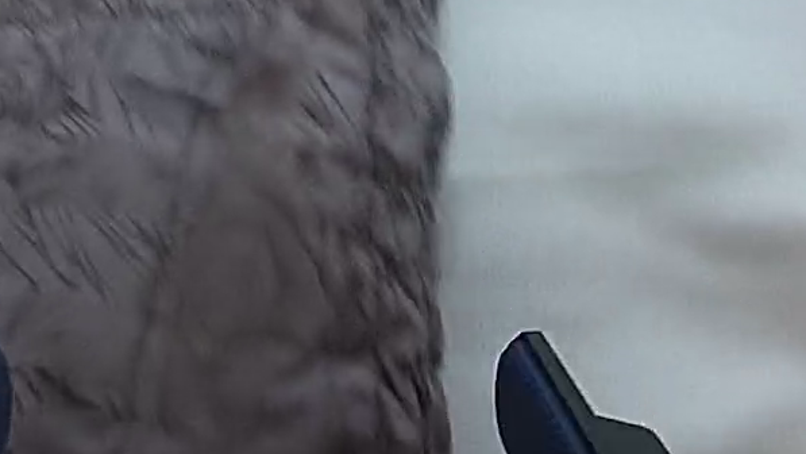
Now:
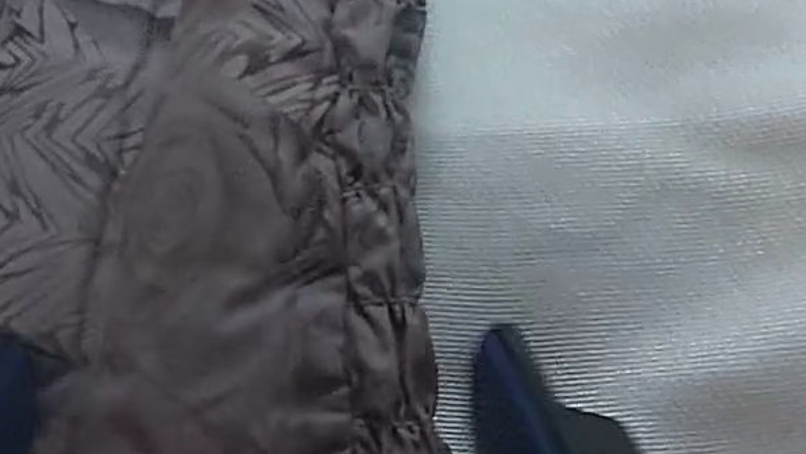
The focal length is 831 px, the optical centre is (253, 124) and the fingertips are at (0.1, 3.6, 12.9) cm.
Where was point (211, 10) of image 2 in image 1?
[262, 106]
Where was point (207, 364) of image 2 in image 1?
[257, 429]
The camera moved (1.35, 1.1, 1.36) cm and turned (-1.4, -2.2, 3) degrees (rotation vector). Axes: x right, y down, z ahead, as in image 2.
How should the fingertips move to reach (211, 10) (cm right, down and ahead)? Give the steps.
Match in image 1: (262, 106)
Lens distortion: small
Without the rotation = (262, 106) rotated by (1.4, 2.2, -3) degrees = (292, 84)
Shift in x = 292 − 211 = 81 px
Pixels from centre = 292 − 253 = 39 px
Depth = (focal length × move right − pixels from centre × move ahead) / shift = (831 × 1.35 − 39 × 1.36) / 81 = (1121.85 − 53.04) / 81 = 1068.81 / 81 = 13.2 cm
Right of the camera = (x − centre x) × depth / focal length = (211 − 253) × 13.2 / 831 = -0.7 cm
Down from the camera = (y − centre y) × depth / focal length = (10 − 124) × 13.2 / 831 = -1.8 cm
Offset = (right, down, depth) − fingertips = (-0.7, -1.8, 13.2) − (0.1, 3.6, 12.9) = (-0.8, -5.4, 0.3) cm
Between the fingers? no
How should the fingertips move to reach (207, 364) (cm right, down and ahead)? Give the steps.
Match in image 1: (257, 429)
Lens distortion: small
Without the rotation = (257, 429) rotated by (1.4, 2.2, -3) degrees = (304, 405)
Shift in x = 304 − 207 = 97 px
Pixels from centre = 304 − 253 = 51 px
Depth = (focal length × move right − pixels from centre × move ahead) / shift = (831 × 1.35 − 51 × 1.36) / 97 = (1121.85 − 69.36) / 97 = 1052.49 / 97 = 10.9 cm
Right of the camera = (x − centre x) × depth / focal length = (207 − 253) × 10.9 / 831 = -0.6 cm
Down from the camera = (y − centre y) × depth / focal length = (364 − 124) × 10.9 / 831 = 3.1 cm
Offset = (right, down, depth) − fingertips = (-0.6, 3.1, 10.9) − (0.1, 3.6, 12.9) = (-0.7, -0.5, -2.0) cm
Between the fingers? yes
